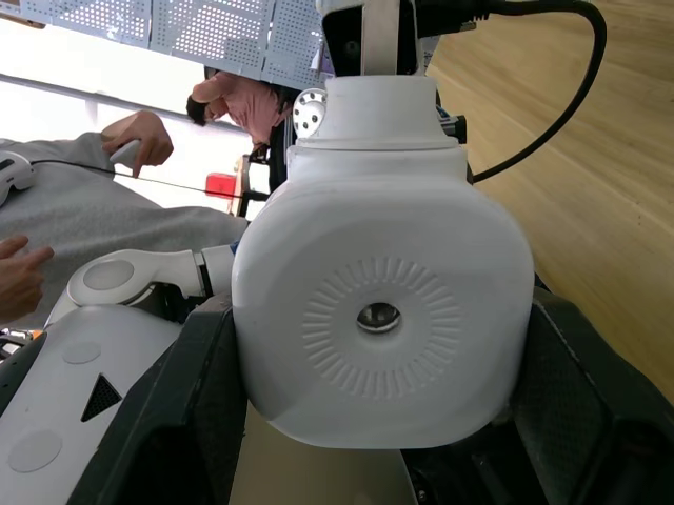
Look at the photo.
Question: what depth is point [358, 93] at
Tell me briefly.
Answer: Point [358, 93] lies at roughly 7.6 centimeters from the camera.

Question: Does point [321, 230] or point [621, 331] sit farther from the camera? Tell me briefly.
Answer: Between point [321, 230] and point [621, 331], the object deeper in the scene is point [621, 331].

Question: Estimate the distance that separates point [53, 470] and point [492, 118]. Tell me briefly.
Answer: The distance from point [53, 470] to point [492, 118] is 52.7 centimeters.

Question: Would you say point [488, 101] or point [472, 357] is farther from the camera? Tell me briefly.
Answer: Measured from the camera, the farther of point [488, 101] and point [472, 357] is point [488, 101].

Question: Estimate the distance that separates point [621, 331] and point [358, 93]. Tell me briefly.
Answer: Going straight from point [621, 331] to point [358, 93] covers 33.1 centimeters.

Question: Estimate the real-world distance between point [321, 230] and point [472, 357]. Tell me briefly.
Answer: Point [321, 230] and point [472, 357] sit about 3.8 centimeters from each other.

